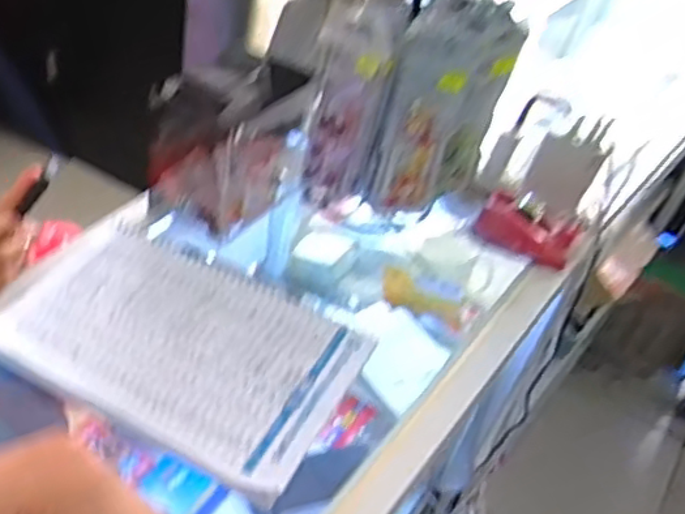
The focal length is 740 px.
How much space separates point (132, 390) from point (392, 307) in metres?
0.52

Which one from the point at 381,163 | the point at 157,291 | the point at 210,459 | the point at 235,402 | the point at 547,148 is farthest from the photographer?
the point at 547,148

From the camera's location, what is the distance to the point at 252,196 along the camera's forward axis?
77.1cm

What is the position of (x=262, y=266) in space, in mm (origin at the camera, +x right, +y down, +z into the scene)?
(-122, 16, 1104)

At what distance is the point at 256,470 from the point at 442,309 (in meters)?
0.51

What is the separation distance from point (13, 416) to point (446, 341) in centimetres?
56.0

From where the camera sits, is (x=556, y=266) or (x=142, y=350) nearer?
(x=142, y=350)

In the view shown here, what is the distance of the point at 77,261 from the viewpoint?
0.69 m

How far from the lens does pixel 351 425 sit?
0.93 m

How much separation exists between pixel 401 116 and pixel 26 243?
36.7cm

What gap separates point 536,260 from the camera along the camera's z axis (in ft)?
2.70

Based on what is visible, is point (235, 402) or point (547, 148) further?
point (547, 148)

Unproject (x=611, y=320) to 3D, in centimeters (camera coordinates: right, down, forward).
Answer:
(70.7, 18.7, 220.4)

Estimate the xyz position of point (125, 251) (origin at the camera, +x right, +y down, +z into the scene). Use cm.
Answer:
(-21.5, -0.7, 71.2)

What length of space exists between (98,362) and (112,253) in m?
0.15

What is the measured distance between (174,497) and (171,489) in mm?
11

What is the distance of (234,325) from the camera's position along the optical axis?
65.7 cm

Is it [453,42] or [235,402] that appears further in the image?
[453,42]

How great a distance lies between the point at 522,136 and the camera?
2.963 ft

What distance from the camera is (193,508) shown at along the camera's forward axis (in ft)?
2.67

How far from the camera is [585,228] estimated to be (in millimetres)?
869

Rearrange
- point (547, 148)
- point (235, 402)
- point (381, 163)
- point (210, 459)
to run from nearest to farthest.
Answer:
point (210, 459)
point (235, 402)
point (381, 163)
point (547, 148)

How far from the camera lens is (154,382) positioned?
584 mm
